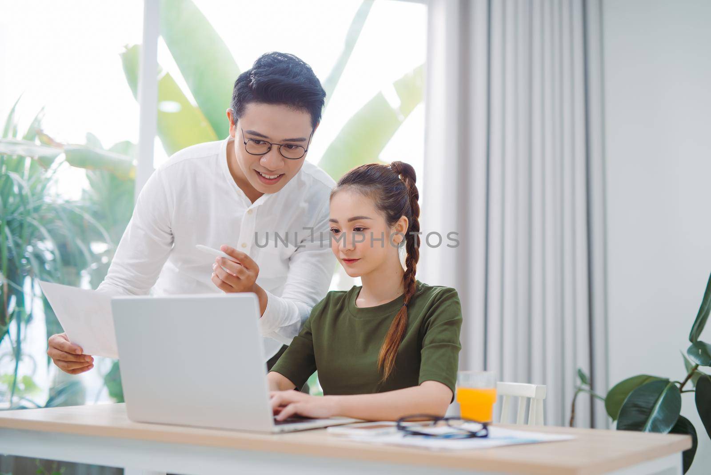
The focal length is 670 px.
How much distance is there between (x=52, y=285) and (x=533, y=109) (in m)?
2.38

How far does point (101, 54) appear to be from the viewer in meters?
2.77

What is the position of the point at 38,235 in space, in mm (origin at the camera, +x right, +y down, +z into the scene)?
(-1226, -9, 2588)

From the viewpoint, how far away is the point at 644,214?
9.44ft

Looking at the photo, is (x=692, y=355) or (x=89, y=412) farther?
(x=692, y=355)

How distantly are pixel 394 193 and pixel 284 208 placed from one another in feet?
1.27

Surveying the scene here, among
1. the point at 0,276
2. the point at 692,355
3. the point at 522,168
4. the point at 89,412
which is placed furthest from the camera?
the point at 522,168

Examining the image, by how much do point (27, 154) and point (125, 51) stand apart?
584mm

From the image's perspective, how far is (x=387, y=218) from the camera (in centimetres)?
155

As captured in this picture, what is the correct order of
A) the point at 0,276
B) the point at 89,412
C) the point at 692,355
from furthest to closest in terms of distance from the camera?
the point at 0,276 → the point at 692,355 → the point at 89,412

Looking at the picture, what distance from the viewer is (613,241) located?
3041mm

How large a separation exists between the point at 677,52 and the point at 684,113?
0.26m

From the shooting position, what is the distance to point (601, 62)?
10.3 feet

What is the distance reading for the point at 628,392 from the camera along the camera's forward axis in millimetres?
2436

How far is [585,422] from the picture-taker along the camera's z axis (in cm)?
292

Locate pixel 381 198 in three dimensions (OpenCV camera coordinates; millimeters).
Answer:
(61, -91, 1550)

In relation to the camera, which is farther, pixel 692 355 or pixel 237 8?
pixel 237 8

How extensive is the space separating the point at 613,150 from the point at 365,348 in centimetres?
206

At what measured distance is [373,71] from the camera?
312 cm

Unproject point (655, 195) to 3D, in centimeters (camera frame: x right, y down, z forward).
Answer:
(126, -18, 282)

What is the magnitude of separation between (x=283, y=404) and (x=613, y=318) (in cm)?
235

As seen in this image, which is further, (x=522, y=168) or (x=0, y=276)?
(x=522, y=168)

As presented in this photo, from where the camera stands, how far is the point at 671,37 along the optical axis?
2.78m
